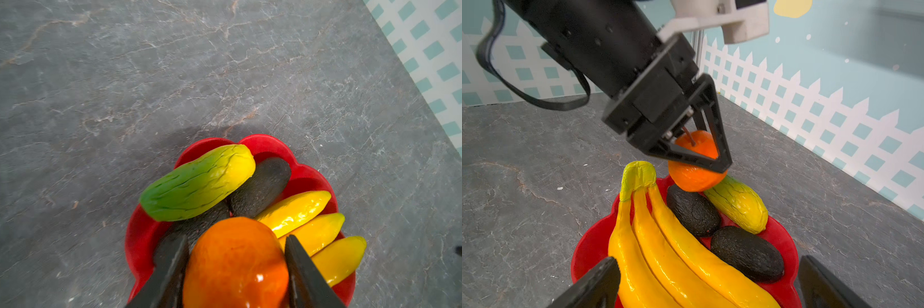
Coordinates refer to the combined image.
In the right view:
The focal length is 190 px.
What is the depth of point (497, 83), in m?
0.503
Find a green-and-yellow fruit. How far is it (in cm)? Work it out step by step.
Pixel: (738, 202)
Opposite edges: (729, 216), (752, 188)
Apparent span = √((752 − 729)² + (216 − 188)²) = 36 px
Actual span ≈ 4.9 cm
Depth = focal length × actual span / apparent span = 190 × 4.9 / 36 = 25.9 cm
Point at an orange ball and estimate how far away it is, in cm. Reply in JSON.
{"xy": [694, 175], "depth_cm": 19.0}
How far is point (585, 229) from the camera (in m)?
0.273
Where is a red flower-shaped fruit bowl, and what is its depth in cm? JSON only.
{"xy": [586, 252], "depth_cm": 20.9}
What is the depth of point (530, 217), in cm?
27.1
